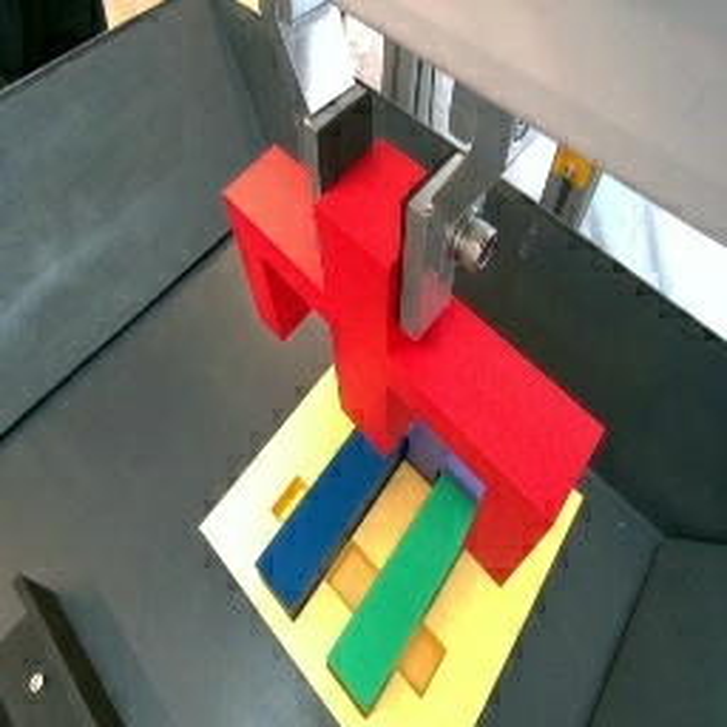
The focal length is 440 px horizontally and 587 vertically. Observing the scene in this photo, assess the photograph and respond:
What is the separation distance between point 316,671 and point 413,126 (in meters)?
0.379

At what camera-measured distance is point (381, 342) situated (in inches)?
6.01

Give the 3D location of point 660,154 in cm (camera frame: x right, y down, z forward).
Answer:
(4.2, -2.2, 6.0)

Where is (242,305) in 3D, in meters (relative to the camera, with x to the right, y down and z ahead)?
(-0.134, -0.052, 0.528)

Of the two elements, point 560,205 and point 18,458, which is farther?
point 18,458

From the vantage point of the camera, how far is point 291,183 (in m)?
0.191

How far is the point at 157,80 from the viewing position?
52.5cm

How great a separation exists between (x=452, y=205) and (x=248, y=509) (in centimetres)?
30.9

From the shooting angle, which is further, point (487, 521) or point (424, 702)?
point (424, 702)

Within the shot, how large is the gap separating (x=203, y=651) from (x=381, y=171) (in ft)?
1.167

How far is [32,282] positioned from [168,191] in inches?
6.41

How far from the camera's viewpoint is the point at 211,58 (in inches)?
21.88

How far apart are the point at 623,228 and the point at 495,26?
39.0cm

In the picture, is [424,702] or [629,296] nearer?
[424,702]

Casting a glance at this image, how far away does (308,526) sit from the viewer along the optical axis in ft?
1.111

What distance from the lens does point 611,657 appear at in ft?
1.232

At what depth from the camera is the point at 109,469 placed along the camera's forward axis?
0.442m

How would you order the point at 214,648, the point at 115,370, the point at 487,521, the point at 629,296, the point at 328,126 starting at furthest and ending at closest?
the point at 115,370
the point at 214,648
the point at 629,296
the point at 487,521
the point at 328,126

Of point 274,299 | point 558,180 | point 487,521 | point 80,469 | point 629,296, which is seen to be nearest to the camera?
point 487,521

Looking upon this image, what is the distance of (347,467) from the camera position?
0.358 meters

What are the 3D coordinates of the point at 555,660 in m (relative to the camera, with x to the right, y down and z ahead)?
(0.170, 0.190, 0.374)

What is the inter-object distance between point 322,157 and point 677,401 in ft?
1.140

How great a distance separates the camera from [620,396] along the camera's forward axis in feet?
1.261
